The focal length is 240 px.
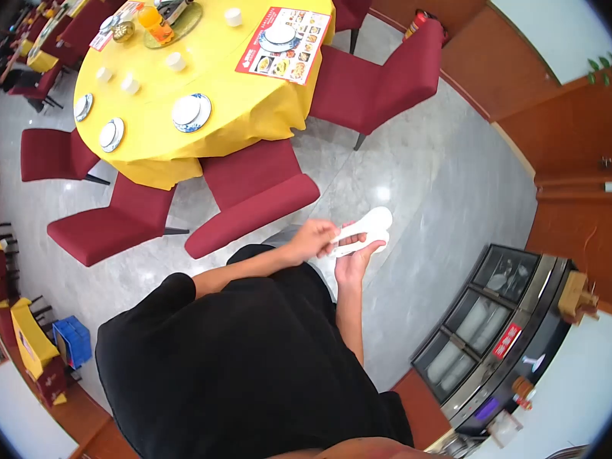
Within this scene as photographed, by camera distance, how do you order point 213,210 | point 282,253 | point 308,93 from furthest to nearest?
point 213,210
point 308,93
point 282,253

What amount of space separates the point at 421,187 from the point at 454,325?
42.50 inches

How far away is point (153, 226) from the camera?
102.4 cm

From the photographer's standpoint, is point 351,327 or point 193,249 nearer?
point 351,327

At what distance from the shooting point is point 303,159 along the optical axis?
4.882ft

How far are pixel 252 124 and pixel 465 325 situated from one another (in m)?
1.842

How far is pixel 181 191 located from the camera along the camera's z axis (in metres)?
1.476

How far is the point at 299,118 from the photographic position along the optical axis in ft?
3.325

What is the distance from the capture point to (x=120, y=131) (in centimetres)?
70.0

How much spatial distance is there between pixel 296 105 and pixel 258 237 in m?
0.822

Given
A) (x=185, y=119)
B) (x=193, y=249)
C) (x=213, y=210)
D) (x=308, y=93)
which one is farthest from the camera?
(x=213, y=210)

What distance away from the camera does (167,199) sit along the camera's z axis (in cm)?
108.2

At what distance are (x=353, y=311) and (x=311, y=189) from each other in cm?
32.2

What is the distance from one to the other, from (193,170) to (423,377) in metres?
2.112

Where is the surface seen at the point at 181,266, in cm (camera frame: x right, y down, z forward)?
(-90.9, 27.7, 155.3)

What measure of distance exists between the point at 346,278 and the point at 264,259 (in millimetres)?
172

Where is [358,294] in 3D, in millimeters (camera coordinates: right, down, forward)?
(109, 134, 469)

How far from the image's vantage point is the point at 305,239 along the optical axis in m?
0.441

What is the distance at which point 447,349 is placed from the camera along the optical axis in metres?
1.351

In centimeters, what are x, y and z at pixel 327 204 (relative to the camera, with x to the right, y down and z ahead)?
(13.9, -16.1, 152.4)

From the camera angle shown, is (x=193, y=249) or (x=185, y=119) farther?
(x=185, y=119)

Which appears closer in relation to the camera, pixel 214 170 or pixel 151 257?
pixel 214 170

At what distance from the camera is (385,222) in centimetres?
45.8
